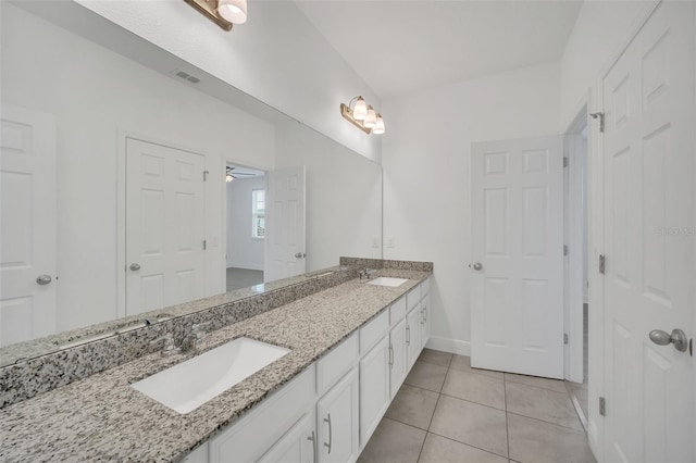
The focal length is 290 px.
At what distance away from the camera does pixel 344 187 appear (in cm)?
252

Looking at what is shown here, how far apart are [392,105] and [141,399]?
10.4ft

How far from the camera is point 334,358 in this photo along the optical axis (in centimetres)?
122

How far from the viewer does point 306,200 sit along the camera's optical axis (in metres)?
2.04

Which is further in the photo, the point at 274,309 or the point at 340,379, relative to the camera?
the point at 274,309

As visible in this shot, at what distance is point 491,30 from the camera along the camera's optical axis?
2.10 meters

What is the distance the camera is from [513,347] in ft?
8.18

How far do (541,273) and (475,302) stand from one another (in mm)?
579

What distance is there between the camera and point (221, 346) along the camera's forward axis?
45.5 inches

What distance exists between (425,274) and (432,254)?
237 millimetres

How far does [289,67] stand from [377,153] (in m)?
1.51

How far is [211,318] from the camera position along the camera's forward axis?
1.27 meters

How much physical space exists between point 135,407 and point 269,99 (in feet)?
4.88

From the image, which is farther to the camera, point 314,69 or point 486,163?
point 486,163

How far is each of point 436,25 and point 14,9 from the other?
2161 millimetres

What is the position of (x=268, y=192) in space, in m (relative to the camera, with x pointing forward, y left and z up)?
(1.65, 0.46, 0.22)

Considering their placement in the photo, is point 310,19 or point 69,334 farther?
point 310,19

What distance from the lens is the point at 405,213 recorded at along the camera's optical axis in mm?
3070

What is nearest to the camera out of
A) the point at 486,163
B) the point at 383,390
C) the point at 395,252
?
the point at 383,390

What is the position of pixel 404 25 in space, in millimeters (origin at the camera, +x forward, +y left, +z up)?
(2033, -396, 1455)

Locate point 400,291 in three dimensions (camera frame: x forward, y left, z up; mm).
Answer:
(2068, -379, -434)

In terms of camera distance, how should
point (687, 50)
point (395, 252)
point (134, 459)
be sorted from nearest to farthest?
point (134, 459) → point (687, 50) → point (395, 252)

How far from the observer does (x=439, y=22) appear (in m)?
2.00
